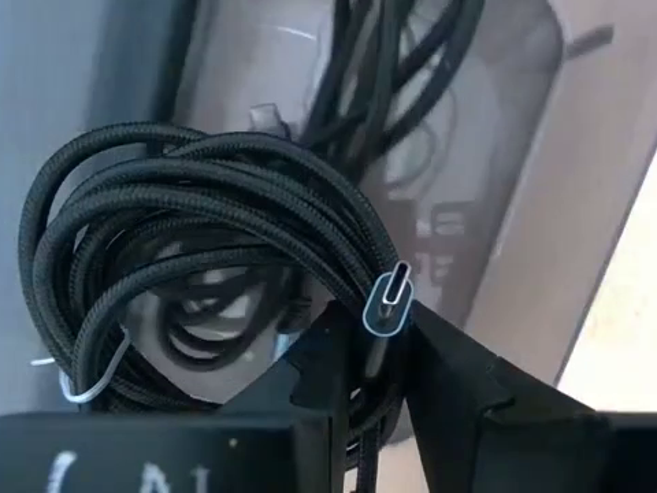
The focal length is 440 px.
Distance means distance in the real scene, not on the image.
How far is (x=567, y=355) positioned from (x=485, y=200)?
0.210 ft

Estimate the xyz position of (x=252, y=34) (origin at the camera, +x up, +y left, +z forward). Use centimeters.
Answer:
(6.3, 2.2, 13.2)

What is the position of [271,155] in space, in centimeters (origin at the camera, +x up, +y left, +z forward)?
(2.1, 1.3, 10.5)

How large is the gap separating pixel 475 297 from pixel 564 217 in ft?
0.131

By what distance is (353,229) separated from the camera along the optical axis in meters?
0.102

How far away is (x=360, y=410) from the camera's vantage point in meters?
0.097

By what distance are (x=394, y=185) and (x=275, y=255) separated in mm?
55

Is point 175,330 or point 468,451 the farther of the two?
point 175,330

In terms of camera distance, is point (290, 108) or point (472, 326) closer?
point (290, 108)

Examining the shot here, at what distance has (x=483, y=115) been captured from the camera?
137 mm

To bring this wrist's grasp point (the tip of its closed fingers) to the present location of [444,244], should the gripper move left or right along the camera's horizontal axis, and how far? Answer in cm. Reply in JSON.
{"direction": "right", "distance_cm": 2.6}

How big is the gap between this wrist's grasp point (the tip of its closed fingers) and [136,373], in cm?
6.4

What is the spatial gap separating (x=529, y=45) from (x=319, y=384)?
123 millimetres

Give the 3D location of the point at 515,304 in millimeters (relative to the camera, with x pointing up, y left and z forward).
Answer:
(-20, -65, 152)

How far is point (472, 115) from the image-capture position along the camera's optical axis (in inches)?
5.40

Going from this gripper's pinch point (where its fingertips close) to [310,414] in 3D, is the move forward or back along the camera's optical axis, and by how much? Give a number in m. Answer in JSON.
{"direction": "back", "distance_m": 0.052}

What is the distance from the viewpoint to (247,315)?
0.465 ft

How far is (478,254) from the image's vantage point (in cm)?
14.8

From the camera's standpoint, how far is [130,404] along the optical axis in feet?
0.369

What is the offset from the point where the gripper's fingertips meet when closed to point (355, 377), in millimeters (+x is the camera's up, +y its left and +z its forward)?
(-8, 6, -15)

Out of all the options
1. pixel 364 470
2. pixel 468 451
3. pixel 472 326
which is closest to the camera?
pixel 468 451

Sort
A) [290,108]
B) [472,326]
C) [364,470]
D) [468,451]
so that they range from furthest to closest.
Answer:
1. [472,326]
2. [290,108]
3. [364,470]
4. [468,451]

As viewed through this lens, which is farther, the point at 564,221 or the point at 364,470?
the point at 564,221

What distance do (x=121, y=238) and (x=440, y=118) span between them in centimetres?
9.8

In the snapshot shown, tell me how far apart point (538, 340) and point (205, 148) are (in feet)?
0.417

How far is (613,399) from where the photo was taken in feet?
0.513

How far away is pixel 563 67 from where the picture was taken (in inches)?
5.43
